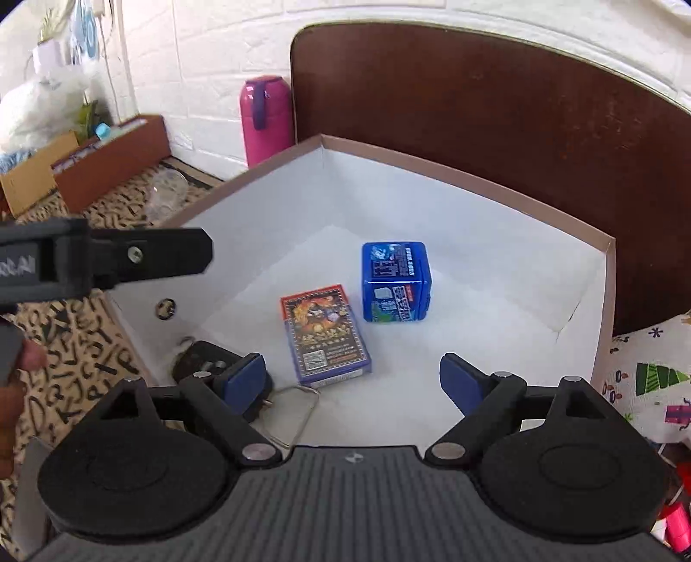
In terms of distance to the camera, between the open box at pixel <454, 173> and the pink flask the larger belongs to the pink flask.
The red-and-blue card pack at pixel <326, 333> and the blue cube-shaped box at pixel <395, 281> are 7 centimeters apart.
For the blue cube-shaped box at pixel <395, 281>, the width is 6 centimeters.
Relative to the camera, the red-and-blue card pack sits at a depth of 27 centimeters.
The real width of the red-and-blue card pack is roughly 6 centimeters.
